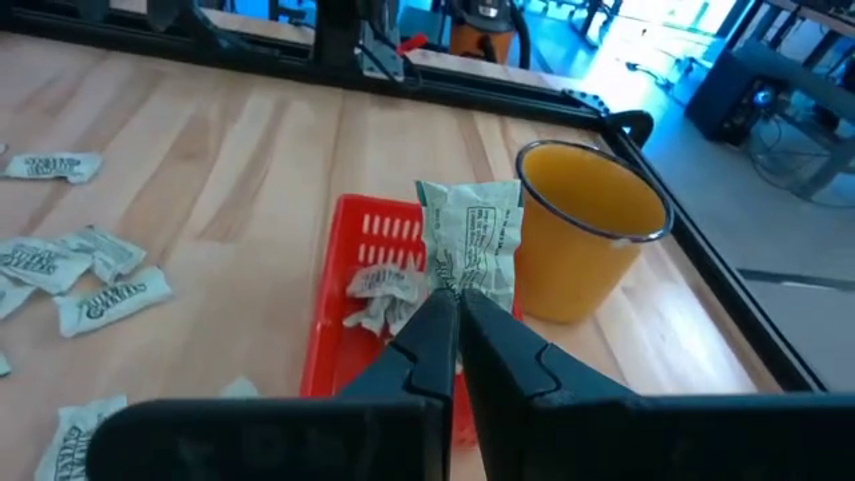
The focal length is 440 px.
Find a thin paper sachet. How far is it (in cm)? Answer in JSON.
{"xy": [94, 309], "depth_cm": 24.4}
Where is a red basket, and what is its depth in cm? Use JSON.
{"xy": [376, 233], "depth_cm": 30.5}
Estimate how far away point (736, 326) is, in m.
0.362
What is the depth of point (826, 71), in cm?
292.2
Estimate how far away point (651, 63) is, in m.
3.528
